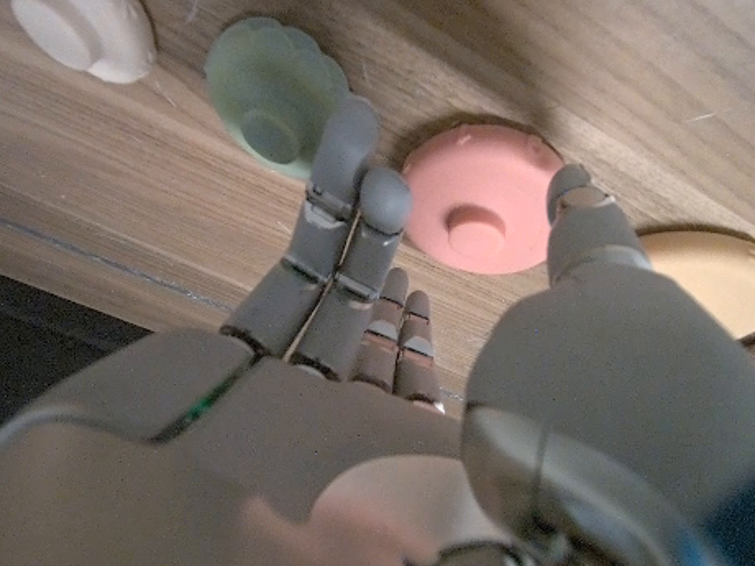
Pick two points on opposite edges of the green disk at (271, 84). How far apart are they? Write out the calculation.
True span ≈ 4.8 cm
Edge pixels: (242, 145), (298, 30)
Span in pixels = √((298 − 242)² + (145 − 30)²) = 128 px
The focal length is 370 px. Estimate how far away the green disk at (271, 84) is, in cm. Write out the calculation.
Distance = focal length × true span / span in pixels = 370 × 4.8 / 128 = 13.9 cm
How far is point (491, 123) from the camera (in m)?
0.150
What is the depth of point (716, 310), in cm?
18.2
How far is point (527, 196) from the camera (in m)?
0.153
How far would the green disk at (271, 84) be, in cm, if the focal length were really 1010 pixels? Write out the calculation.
Distance = focal length × true span / span in pixels = 1010 × 4.8 / 128 = 37.9 cm
